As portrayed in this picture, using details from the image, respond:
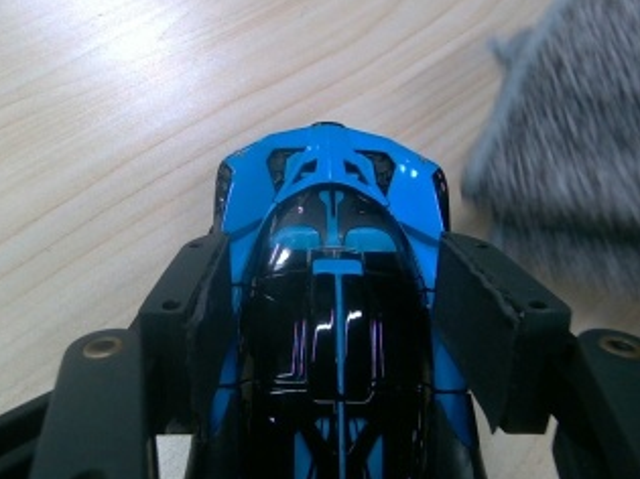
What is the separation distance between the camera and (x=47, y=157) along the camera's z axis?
152 mm

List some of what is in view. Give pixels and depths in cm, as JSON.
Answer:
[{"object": "cloth", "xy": [612, 139], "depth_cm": 14.2}]

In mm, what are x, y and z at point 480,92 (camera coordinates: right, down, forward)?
(66, -61, 185)

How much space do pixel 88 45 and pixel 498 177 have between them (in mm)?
172

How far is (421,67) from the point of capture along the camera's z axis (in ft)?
0.62

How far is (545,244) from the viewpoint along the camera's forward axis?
0.15 meters

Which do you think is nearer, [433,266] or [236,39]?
[433,266]

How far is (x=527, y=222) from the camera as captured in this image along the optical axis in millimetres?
145

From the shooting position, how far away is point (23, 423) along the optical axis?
59 mm

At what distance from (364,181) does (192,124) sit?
0.269 feet

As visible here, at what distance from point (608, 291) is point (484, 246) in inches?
3.21

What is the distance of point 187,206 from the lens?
0.15 meters

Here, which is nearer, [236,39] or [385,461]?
[385,461]

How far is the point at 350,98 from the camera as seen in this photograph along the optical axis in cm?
17.8

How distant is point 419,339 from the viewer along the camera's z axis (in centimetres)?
8.9

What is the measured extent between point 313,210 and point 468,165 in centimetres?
8.2

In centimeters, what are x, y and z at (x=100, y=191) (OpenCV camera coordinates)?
(-7.5, -1.6, 14.7)

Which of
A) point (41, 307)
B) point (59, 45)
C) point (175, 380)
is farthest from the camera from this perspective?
point (59, 45)
